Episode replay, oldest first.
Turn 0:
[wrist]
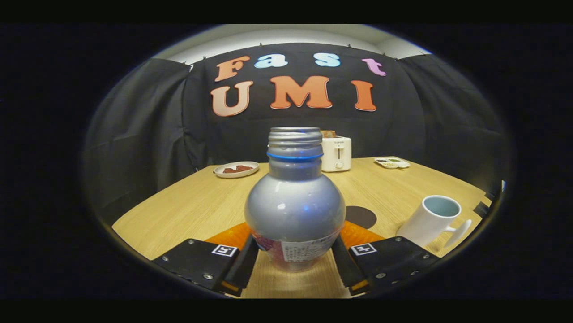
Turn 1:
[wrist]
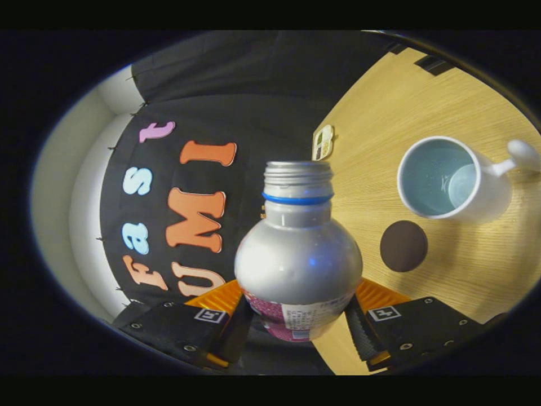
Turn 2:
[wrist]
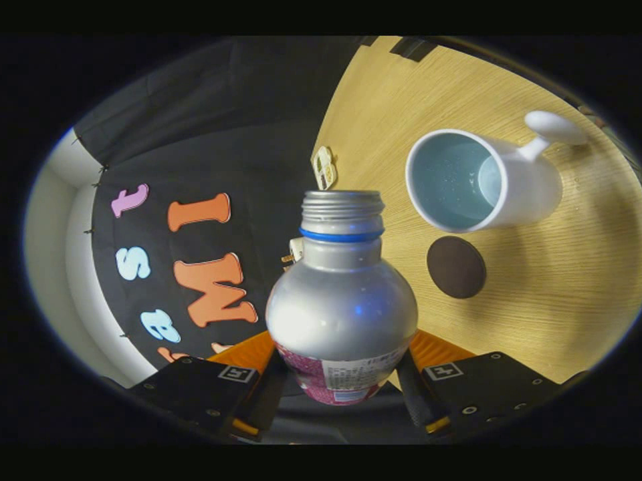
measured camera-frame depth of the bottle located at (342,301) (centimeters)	7.5
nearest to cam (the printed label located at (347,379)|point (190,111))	printed label located at (347,379)
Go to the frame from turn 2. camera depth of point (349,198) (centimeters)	7.5
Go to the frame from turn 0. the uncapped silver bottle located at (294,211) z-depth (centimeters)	7.6
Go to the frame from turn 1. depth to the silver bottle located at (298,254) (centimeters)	7.9
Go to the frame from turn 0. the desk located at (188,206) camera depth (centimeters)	28.5
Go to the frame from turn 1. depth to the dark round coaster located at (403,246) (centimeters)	16.1
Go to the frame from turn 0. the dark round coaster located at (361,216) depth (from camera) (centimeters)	22.3
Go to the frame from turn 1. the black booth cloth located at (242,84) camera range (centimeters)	65.9
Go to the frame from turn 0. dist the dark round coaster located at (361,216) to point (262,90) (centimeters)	73.8
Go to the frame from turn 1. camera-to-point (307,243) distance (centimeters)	8.1
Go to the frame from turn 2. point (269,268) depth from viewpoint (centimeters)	67.8
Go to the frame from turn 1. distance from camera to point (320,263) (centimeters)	7.6
